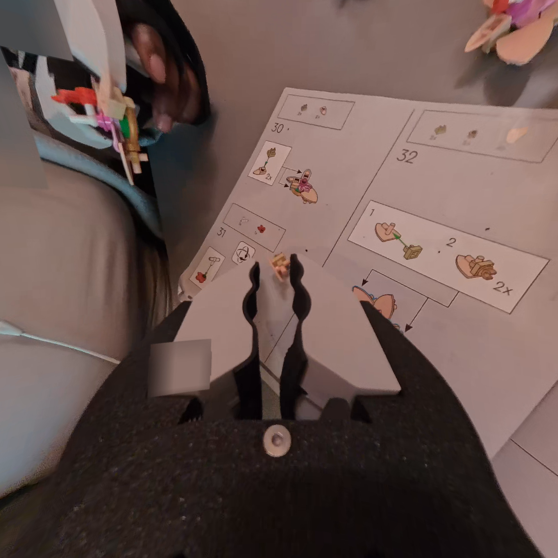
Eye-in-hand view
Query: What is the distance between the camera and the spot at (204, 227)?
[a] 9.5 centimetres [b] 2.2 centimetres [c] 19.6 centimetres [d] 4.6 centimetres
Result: c
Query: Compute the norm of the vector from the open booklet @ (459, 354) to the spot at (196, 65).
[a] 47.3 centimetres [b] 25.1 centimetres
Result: b
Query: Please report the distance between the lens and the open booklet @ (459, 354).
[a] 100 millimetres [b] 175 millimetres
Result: a
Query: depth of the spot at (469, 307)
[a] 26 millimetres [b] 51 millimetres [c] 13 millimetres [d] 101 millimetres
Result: d
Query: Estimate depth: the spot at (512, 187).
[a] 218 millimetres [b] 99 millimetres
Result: b
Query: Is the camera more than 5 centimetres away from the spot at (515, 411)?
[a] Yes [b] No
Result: a
